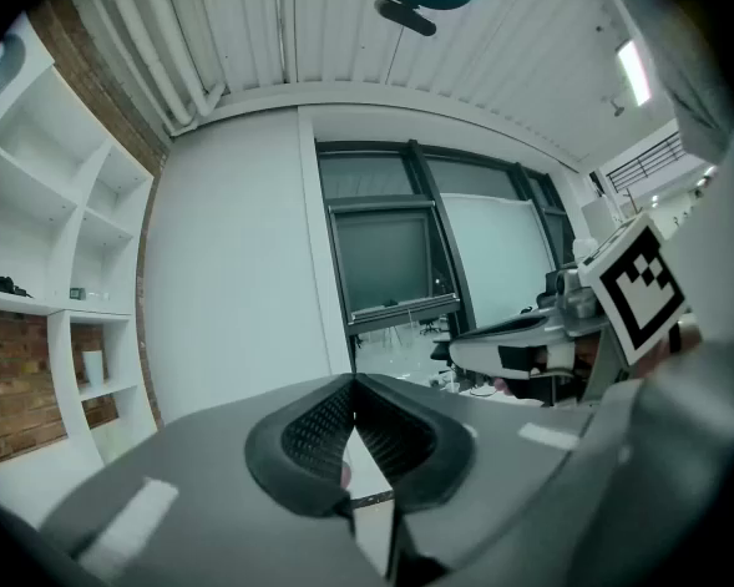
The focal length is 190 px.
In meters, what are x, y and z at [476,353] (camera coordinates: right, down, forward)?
(0.100, 0.055, 0.155)

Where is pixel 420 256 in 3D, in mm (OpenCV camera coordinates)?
(465, -322, 1579)

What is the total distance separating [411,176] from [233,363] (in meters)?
2.01

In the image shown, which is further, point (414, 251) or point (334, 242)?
point (414, 251)

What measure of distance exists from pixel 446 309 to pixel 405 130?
5.503 ft

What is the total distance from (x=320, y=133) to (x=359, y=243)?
41.95 inches

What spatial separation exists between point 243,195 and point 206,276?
50.2 centimetres

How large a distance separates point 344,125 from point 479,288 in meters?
1.89

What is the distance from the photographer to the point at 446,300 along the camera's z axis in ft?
4.43

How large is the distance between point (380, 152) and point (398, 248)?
101.1cm

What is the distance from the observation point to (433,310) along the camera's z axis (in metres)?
1.31

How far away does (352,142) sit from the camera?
144.0 centimetres

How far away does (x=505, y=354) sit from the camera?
5.34 inches

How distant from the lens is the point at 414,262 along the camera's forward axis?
1569 mm

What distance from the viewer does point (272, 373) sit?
0.80 metres

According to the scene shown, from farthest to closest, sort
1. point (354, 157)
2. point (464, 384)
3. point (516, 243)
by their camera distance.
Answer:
point (516, 243) > point (354, 157) > point (464, 384)

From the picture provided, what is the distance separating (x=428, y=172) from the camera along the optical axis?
1.48 metres

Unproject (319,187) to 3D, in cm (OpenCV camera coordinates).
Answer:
(-26.8, -60.6, 96.4)

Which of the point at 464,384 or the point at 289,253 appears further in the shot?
the point at 464,384

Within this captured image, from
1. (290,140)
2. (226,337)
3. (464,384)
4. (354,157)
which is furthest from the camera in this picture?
(354,157)

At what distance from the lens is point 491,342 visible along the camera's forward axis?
0.472 ft

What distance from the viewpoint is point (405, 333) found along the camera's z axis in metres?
1.45

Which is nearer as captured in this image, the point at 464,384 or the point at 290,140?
the point at 290,140
